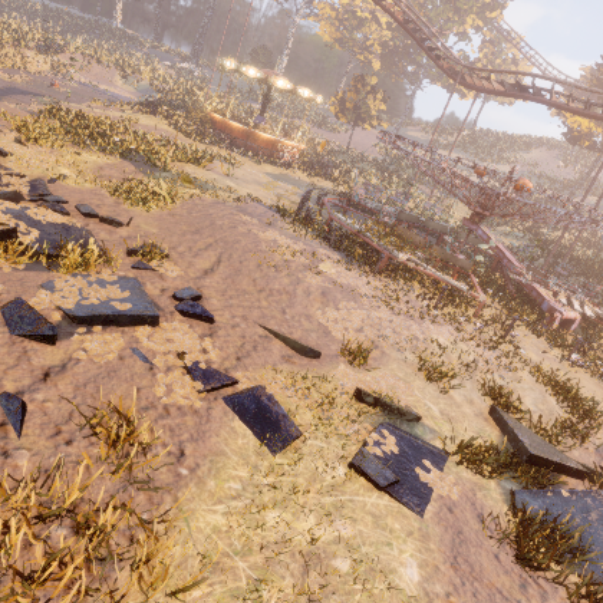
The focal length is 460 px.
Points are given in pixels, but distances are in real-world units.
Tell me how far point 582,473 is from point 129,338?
310 inches

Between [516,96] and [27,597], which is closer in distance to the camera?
[27,597]

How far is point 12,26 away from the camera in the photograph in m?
35.5

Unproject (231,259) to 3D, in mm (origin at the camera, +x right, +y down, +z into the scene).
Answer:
(-1725, -1073, 11276)

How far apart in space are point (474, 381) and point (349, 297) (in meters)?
3.38

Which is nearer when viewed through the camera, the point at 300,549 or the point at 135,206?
the point at 300,549

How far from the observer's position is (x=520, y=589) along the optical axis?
555 cm

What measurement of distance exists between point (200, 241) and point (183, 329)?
4559mm

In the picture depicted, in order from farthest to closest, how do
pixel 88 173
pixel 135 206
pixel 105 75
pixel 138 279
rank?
pixel 105 75 > pixel 88 173 > pixel 135 206 > pixel 138 279

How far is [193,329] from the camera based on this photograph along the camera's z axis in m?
8.08

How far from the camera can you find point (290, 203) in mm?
20348

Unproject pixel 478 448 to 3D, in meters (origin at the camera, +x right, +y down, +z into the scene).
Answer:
(2.80, 2.31, 7.45)

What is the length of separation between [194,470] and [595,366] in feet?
41.1

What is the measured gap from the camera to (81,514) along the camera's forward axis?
4.06m

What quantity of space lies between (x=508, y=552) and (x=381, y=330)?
17.1 ft

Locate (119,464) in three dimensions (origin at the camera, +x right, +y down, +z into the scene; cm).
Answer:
(-182, 162, 469)

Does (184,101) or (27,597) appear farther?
(184,101)

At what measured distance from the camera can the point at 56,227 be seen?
953cm

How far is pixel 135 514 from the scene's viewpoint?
447cm

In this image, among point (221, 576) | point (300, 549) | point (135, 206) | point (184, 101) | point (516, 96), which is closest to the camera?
point (221, 576)

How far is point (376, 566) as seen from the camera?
5.06m

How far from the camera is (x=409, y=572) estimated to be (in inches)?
205

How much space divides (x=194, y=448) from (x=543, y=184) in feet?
182
